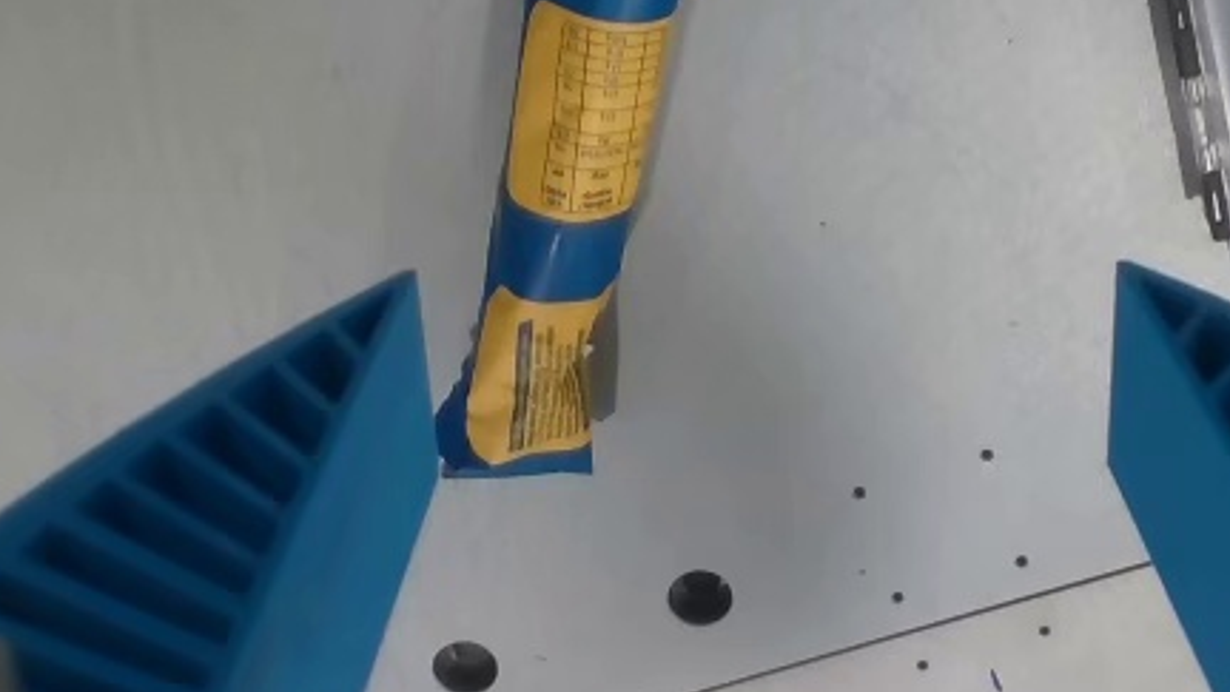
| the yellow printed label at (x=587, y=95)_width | 3cm. |
